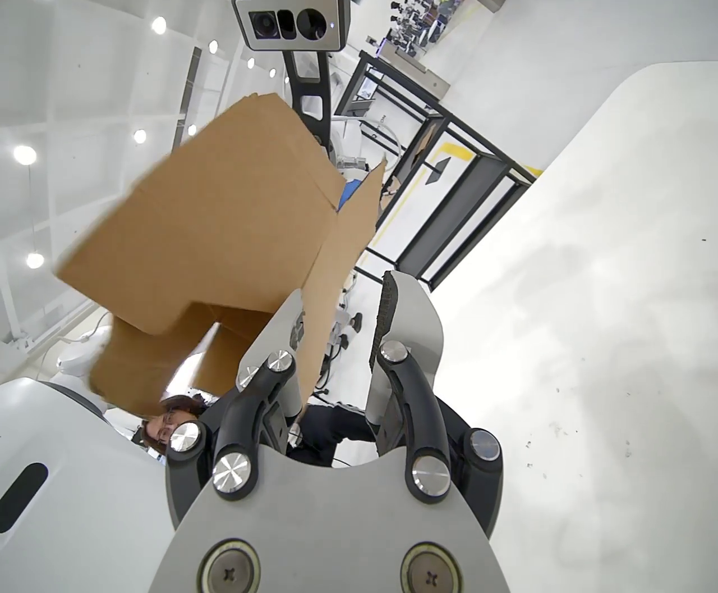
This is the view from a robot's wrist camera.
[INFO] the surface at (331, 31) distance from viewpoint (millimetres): 149
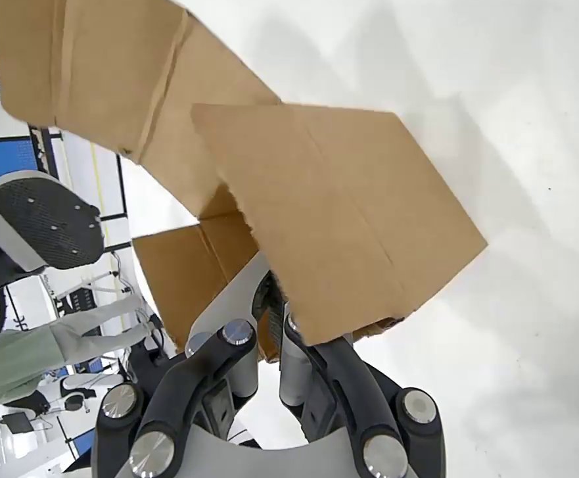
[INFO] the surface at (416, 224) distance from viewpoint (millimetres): 123
